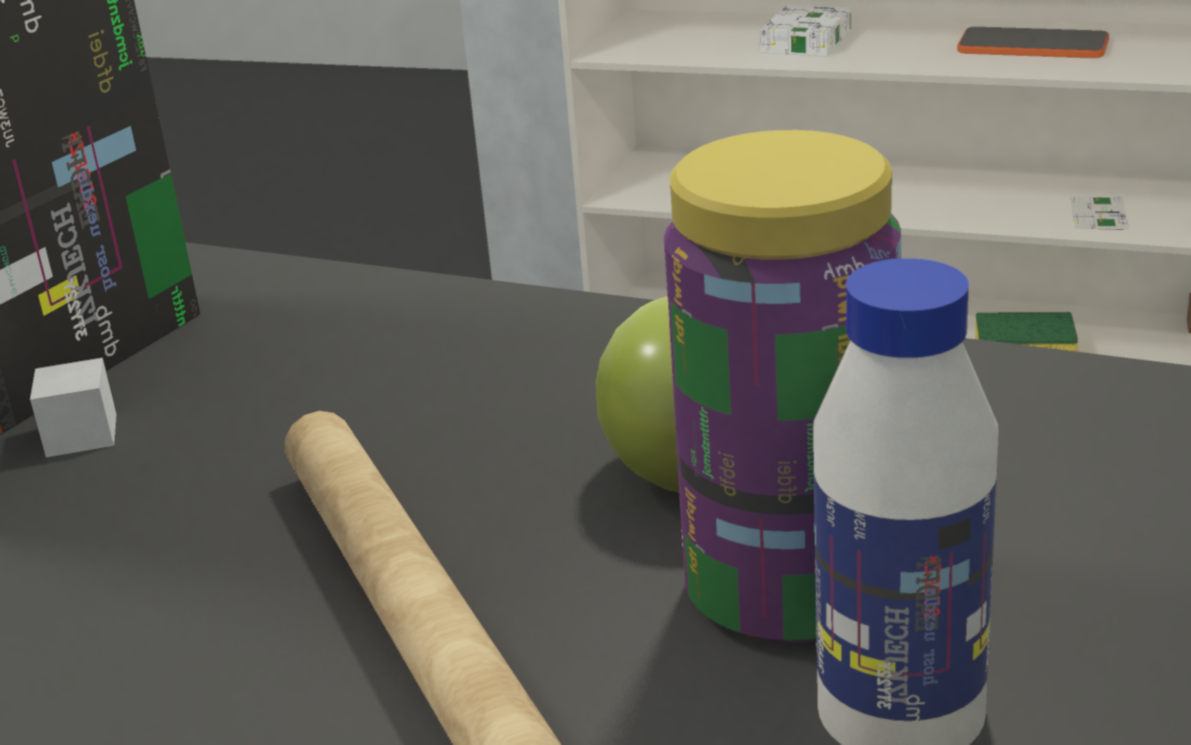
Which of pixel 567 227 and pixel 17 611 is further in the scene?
pixel 567 227

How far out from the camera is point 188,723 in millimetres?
494

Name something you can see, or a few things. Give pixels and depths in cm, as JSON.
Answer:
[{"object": "block", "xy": [73, 407], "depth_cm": 63.4}]

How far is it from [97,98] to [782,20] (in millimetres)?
1220

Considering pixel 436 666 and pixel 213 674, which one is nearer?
pixel 436 666

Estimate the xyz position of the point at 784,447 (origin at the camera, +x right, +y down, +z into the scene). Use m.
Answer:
(0.053, 0.021, 0.465)

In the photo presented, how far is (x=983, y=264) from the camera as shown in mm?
1961

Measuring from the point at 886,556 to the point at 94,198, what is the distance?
1.295 feet

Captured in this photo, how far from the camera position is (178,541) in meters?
0.581

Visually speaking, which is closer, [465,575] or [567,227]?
[465,575]

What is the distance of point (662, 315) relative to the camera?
56.0cm

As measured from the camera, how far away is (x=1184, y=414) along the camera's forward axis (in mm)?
604

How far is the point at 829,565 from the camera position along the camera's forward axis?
0.440 metres

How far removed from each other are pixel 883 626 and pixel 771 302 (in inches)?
3.55

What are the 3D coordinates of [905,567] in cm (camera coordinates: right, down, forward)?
(7.9, 5.0, 42.4)

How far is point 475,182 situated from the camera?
2914 mm

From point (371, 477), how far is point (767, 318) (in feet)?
0.578

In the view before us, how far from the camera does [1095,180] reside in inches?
72.33
